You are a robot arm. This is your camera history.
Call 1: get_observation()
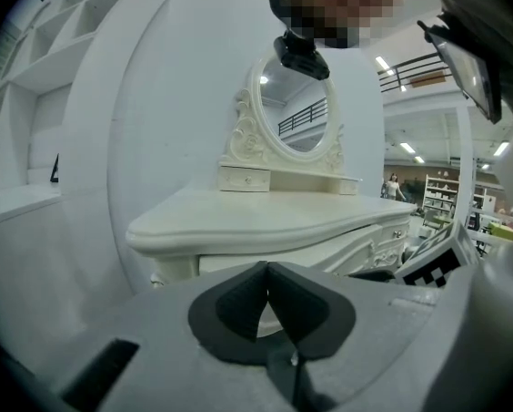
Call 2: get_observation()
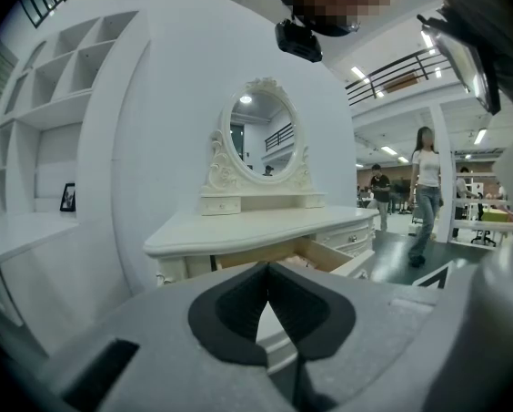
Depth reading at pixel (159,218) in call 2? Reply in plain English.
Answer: In camera coordinates, pixel (159,218) in call 2 has a depth of 589 mm.
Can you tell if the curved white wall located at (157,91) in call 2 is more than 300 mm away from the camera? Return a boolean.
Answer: True
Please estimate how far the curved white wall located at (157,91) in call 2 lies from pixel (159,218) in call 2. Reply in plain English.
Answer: The distance separating the curved white wall located at (157,91) in call 2 and pixel (159,218) in call 2 is roughly 659 mm.
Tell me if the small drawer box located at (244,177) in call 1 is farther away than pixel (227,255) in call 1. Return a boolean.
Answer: True
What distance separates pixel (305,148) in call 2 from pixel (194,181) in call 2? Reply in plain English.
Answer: The vector from pixel (305,148) in call 2 to pixel (194,181) in call 2 has a length of 702 mm.
